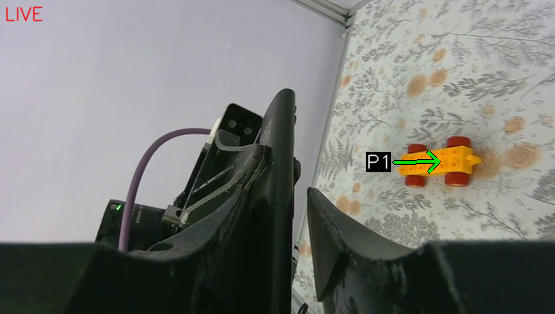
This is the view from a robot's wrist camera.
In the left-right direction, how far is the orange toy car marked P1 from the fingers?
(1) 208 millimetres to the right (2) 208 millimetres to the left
1
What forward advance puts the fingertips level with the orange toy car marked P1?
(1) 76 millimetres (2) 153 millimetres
2
